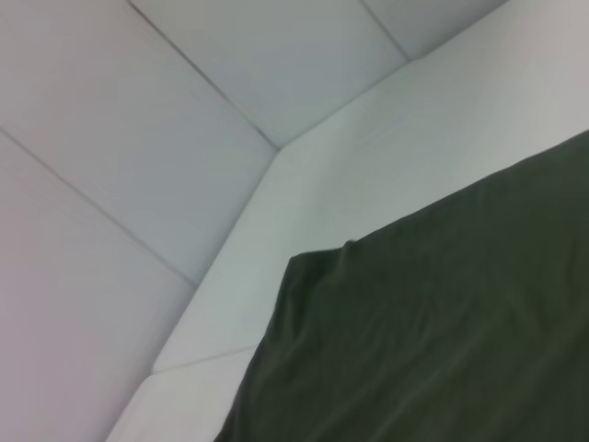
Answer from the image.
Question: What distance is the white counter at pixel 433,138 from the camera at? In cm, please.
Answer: 73.9 cm.

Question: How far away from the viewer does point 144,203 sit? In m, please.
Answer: 1.076 m.

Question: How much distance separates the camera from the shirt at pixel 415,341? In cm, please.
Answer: 48.8 cm.

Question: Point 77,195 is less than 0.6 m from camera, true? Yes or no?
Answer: No.

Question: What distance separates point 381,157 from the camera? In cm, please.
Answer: 82.6 cm.

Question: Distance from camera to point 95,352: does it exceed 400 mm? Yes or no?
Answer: Yes.

